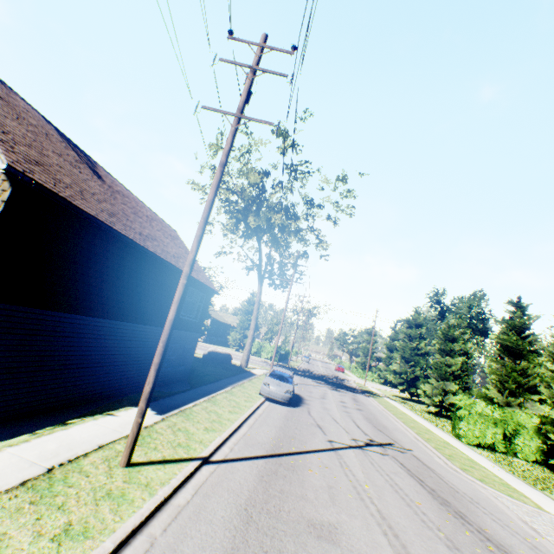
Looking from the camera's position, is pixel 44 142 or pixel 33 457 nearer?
pixel 33 457

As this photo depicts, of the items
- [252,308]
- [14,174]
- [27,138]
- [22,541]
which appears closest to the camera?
[22,541]

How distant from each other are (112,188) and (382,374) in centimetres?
5637

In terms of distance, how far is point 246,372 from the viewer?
2425cm

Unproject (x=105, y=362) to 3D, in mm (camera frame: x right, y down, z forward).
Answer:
(-7473, 3708, 12047)

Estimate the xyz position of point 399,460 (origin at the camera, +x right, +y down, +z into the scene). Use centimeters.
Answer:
(489, 731, 1106)

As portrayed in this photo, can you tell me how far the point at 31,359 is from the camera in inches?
349

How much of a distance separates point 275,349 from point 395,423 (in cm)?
1068

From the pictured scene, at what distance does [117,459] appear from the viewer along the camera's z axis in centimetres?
600

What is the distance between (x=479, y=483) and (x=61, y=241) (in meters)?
17.3

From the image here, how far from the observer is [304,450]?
31.3 ft

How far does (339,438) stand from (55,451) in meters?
10.2

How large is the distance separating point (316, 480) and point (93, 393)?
32.2ft

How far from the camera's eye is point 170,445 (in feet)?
23.7

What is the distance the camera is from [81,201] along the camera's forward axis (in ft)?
31.6

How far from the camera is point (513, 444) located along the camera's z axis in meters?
16.8

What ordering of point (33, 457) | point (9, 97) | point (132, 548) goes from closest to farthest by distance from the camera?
point (132, 548)
point (33, 457)
point (9, 97)

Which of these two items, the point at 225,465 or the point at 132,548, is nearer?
the point at 132,548

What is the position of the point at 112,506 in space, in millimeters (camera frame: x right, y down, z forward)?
(-2725, 3798, 4578)

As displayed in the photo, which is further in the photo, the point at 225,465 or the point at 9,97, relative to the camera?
the point at 9,97

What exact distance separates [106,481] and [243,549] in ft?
9.16

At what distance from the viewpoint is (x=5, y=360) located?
8.12m

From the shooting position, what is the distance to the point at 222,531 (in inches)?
189
